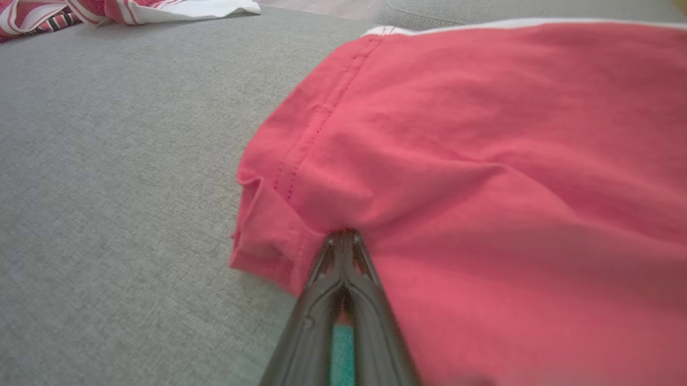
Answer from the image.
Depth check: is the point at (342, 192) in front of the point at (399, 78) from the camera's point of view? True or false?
true
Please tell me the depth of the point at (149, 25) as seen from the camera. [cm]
I'd say 27.6 centimetres.
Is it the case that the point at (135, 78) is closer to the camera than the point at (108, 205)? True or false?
false
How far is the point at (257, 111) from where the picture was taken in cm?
Estimated at 16.6 centimetres.
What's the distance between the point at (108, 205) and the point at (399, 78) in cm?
They're about 14.2 centimetres apart.
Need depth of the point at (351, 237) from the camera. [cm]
About 9.0 centimetres.
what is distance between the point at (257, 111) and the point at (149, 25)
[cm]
Somewhere around 21.4 centimetres.
